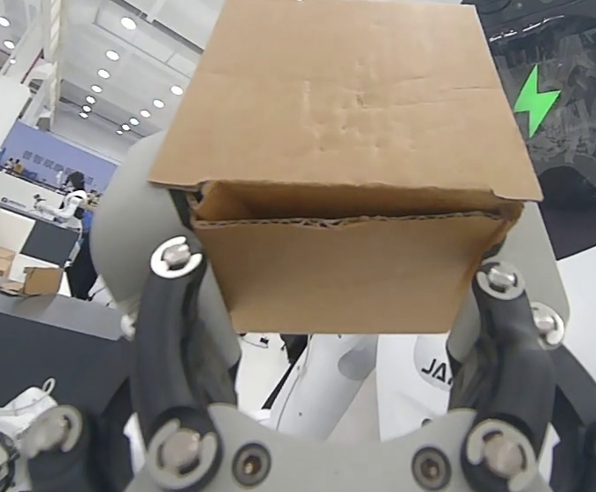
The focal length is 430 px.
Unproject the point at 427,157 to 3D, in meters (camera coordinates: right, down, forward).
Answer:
(0.030, -0.020, 0.093)

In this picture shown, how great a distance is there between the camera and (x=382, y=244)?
0.336 feet

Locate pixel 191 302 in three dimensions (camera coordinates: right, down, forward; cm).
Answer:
(-2.1, 1.1, 9.1)

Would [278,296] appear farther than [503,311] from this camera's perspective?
Yes

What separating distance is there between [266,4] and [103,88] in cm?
915.3

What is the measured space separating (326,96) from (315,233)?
36mm

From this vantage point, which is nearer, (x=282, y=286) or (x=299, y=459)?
(x=299, y=459)

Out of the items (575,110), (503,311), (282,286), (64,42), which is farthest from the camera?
(64,42)

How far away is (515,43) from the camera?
1.037 feet

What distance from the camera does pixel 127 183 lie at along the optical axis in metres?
0.099

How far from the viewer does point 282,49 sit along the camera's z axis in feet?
0.373

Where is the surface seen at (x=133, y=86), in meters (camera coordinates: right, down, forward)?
(-3.252, -3.116, 8.175)

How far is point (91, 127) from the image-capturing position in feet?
25.896

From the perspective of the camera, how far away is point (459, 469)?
0.065 m

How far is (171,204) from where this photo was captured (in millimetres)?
98

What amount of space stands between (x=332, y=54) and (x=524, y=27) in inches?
11.38

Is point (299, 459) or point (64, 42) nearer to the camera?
point (299, 459)

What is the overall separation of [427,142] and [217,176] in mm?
49

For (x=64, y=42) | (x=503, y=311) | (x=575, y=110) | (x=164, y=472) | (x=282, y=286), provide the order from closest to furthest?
1. (x=164, y=472)
2. (x=503, y=311)
3. (x=282, y=286)
4. (x=575, y=110)
5. (x=64, y=42)

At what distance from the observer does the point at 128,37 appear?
7.784 metres

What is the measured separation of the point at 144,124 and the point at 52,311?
26.182ft

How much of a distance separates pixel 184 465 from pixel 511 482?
46 millimetres

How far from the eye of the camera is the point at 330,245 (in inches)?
4.07
